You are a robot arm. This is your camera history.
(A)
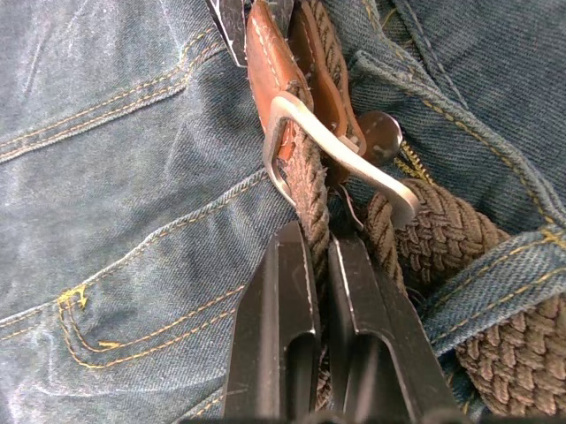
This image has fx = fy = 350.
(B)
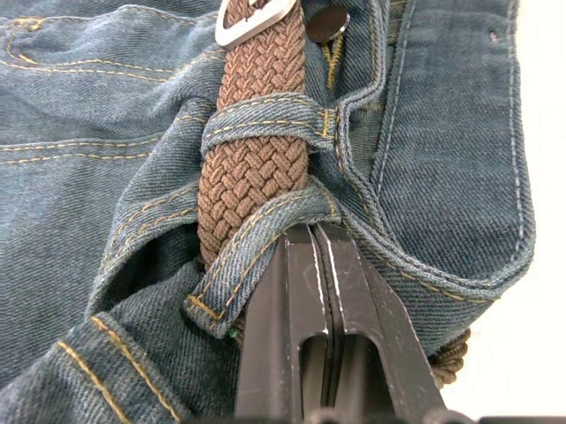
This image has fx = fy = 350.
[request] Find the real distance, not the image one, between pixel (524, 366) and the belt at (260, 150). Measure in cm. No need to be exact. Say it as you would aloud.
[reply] ten centimetres
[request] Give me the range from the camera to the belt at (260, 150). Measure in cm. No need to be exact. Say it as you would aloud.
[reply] nine centimetres
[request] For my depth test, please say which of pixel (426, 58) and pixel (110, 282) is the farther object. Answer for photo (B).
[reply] pixel (426, 58)
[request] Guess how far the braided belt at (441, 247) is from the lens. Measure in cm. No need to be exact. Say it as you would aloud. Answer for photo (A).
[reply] eight centimetres
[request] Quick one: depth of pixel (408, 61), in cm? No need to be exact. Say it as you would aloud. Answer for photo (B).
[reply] twelve centimetres
